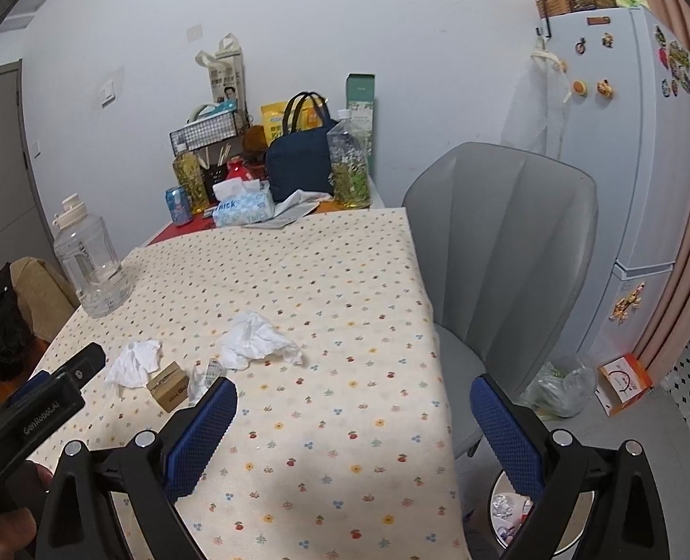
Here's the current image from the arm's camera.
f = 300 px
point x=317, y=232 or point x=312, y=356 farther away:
point x=317, y=232
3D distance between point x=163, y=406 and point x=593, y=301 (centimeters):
118.7
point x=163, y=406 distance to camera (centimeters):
24.3
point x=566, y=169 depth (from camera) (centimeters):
41.0
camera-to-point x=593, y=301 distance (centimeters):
76.6
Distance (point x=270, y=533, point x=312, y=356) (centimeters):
18.8
